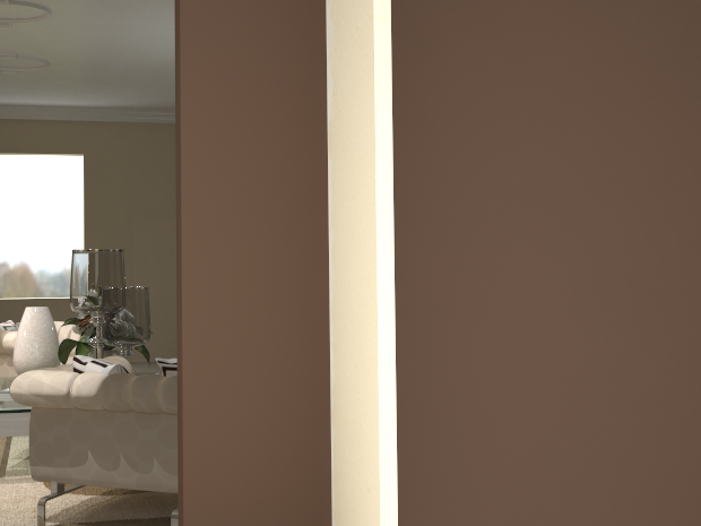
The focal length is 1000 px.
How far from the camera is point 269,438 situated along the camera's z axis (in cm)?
92

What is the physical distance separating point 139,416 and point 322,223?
103 inches

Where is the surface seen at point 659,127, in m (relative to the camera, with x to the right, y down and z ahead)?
(0.31, -0.14, 1.04)

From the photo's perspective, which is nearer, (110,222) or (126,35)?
(126,35)

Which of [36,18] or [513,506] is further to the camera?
[36,18]

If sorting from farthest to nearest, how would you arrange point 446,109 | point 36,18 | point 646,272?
point 36,18 > point 646,272 > point 446,109

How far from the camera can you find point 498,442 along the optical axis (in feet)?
3.23

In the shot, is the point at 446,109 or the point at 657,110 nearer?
the point at 446,109

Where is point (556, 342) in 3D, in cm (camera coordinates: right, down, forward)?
(20, 8, 100)

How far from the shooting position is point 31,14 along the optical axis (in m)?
5.63

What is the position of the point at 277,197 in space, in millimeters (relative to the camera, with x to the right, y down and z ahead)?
(-67, -60, 918)

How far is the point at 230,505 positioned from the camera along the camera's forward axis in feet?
2.97

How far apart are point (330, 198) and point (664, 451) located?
0.43 m

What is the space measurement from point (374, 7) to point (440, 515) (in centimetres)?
48

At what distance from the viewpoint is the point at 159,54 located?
22.4 ft

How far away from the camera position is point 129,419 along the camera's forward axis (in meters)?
3.41

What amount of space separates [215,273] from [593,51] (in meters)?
0.44

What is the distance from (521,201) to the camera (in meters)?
0.99

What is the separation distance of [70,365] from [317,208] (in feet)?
9.82

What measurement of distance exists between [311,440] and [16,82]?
7.48 metres

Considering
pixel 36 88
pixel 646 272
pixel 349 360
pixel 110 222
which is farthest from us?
pixel 110 222

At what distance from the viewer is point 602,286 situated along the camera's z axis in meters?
1.02

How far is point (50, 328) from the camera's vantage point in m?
5.28
